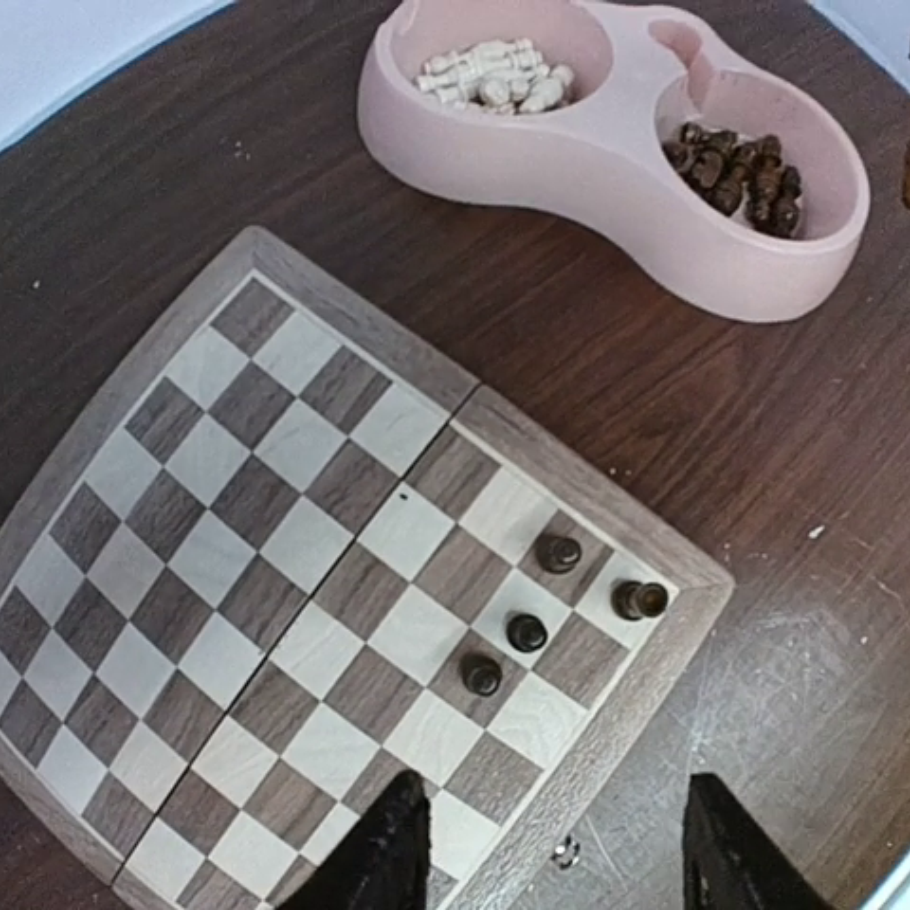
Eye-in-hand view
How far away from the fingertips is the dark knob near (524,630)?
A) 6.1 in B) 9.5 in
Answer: A
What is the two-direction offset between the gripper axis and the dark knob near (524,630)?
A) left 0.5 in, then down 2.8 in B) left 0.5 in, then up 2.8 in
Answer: A
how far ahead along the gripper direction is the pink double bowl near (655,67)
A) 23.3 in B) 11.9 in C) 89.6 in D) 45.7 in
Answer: B
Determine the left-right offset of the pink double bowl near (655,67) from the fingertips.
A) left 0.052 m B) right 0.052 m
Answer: B
